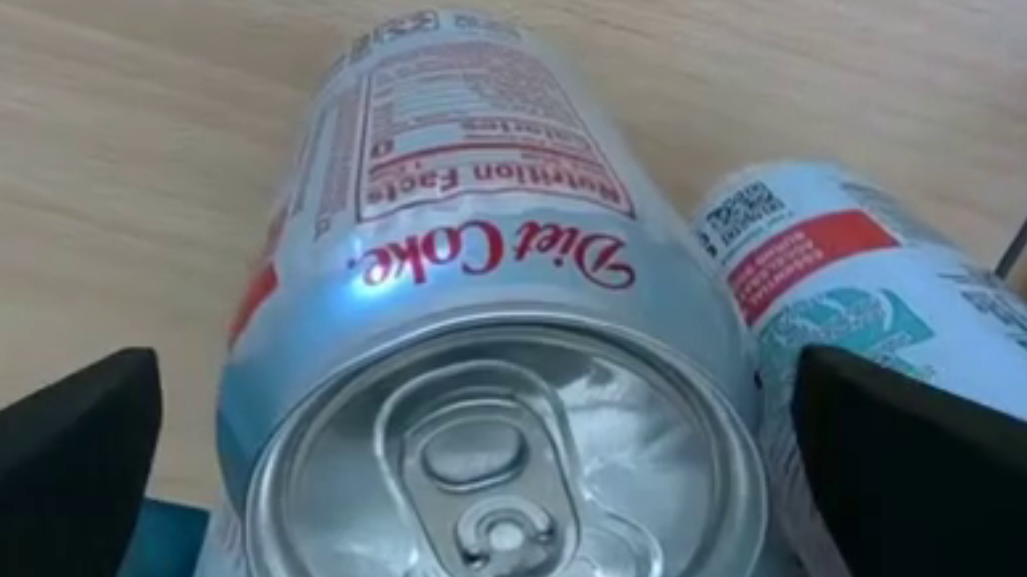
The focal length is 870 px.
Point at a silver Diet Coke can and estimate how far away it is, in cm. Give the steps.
Pixel: (496, 440)
Edges: (223, 383), (745, 332)
Size in pixels = sqrt((745 - 223)^2 + (383 - 332)^2) = 524 px
Actual size ≈ 5.8 cm
Depth = focal length * actual size / size in pixels = 870 * 5.8 / 524 = 9.6 cm
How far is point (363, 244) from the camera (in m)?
0.092
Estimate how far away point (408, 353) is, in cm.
8.2
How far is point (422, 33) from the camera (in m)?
0.163
